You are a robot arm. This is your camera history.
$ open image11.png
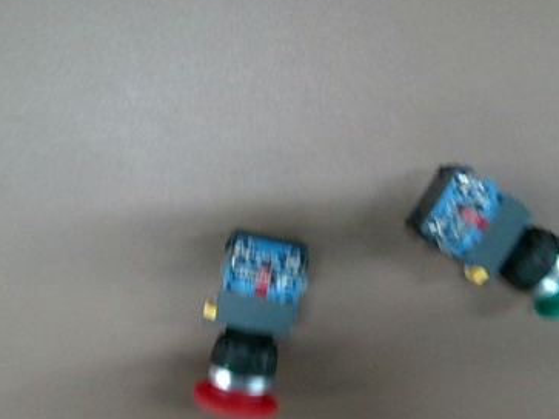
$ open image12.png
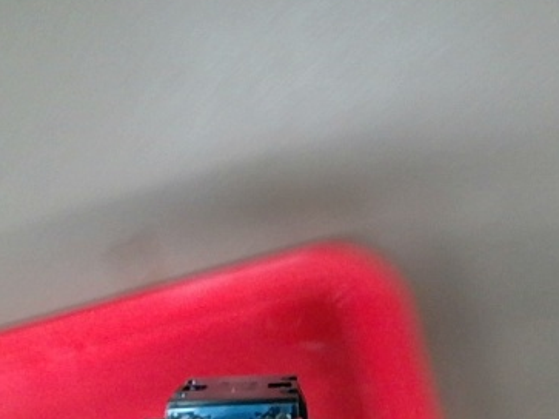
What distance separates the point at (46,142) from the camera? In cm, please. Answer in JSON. {"answer_cm": 27}
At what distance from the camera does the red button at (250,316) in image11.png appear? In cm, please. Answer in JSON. {"answer_cm": 25}
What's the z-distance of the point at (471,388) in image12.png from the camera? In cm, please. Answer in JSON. {"answer_cm": 27}
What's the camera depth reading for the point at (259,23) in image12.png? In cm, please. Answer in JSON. {"answer_cm": 26}
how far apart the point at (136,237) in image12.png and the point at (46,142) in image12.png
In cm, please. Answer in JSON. {"answer_cm": 6}
